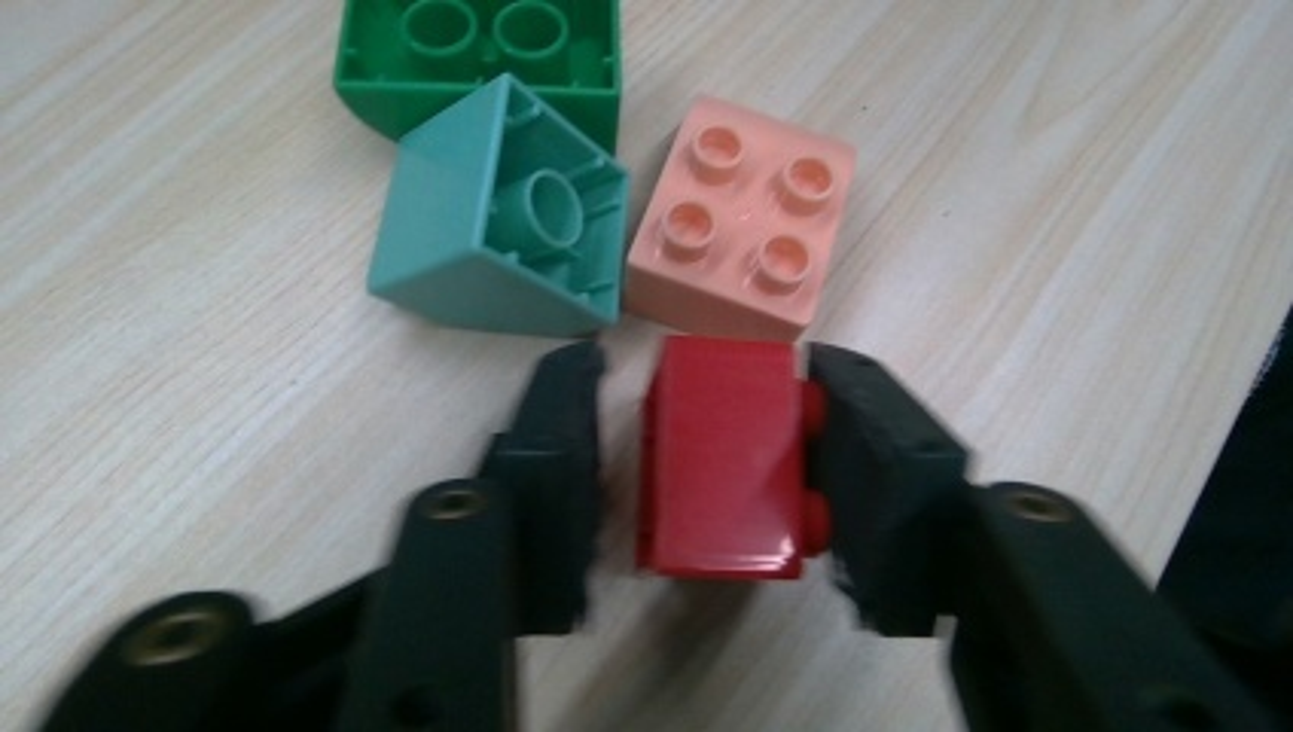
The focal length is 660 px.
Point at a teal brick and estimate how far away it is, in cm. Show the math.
Position in the image: (501, 236)
Endpoints: (490, 330), (515, 79)
Size in the image = √((515 − 490)² + (330 − 79)²) = 252 px
Real size ≈ 4.2 cm
Depth = focal length × real size / size in the image = 660 × 4.2 / 252 = 11.0 cm
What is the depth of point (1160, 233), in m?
0.142
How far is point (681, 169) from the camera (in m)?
0.114
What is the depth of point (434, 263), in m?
0.099
